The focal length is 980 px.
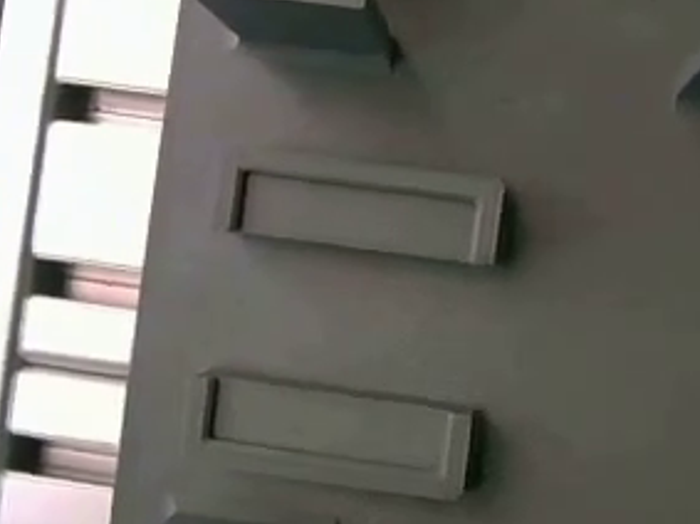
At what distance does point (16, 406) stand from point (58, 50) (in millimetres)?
81

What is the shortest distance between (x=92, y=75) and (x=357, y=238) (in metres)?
0.074

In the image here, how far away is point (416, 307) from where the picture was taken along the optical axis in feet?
0.683

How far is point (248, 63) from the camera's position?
215 millimetres

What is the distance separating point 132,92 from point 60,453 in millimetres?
83

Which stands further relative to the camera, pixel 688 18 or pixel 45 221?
pixel 45 221

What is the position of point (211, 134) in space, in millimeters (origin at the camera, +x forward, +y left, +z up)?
(216, 29, 27)

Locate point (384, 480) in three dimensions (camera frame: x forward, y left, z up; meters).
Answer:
(0.197, -0.007, -0.044)

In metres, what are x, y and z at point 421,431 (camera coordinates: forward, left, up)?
(0.198, -0.015, -0.034)

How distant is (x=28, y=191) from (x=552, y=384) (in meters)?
0.124

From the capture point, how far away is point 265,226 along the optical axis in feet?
0.670

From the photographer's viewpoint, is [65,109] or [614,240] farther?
[65,109]

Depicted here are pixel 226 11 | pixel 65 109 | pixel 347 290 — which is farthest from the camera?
pixel 65 109

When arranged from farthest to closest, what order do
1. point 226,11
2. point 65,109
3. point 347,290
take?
point 65,109 > point 347,290 > point 226,11

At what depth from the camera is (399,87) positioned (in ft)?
0.687

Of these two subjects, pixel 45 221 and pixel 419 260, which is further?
pixel 45 221

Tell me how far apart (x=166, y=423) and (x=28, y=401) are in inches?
1.37

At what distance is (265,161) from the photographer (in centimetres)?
20.2

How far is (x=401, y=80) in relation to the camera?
0.209 m

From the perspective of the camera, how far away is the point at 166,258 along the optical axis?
217mm

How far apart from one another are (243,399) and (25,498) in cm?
6.1

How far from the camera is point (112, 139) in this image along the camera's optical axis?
226 millimetres

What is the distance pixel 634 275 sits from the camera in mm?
201
